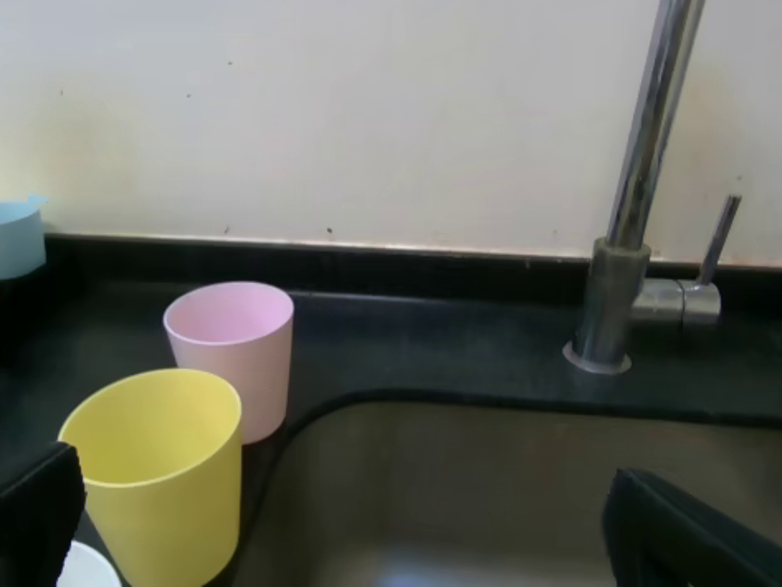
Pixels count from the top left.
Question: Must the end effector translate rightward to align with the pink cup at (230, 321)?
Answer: No.

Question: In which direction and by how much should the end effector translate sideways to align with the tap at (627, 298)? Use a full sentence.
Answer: The left/right gap between the gripper fingers and the tap at (627, 298) measures 7.6 in to the right.

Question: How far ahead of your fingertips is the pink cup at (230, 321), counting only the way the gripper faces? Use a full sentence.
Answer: The gripper's remaining advance to be level with the pink cup at (230, 321) is 9.2 in.

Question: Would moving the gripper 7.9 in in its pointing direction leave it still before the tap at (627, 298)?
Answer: Yes.

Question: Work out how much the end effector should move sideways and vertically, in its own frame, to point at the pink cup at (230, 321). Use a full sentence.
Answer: Aligning the claw with the pink cup at (230, 321) in the tool frame takes 3.1 in to the left and 4.2 in down.

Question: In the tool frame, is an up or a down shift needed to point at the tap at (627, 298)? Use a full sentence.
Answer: For pointing at the tap at (627, 298), the required vertical shift in the tool frame is down.

